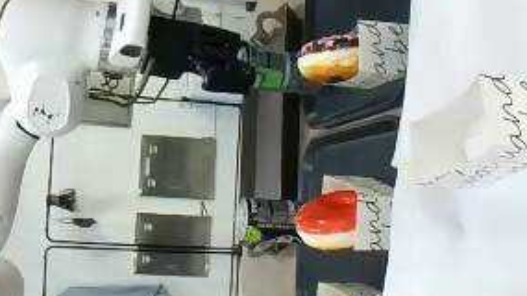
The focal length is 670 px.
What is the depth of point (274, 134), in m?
1.04
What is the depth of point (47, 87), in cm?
77.2
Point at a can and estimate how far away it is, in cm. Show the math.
Location: (265, 221)
Endpoints: (266, 198), (266, 252)
Size in the image = 252 - 198 = 54 px
Actual size: about 8.5 cm
Depth = focal length * actual size / size in the image = 670 * 8.5 / 54 = 105.5 cm
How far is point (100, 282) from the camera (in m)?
4.51
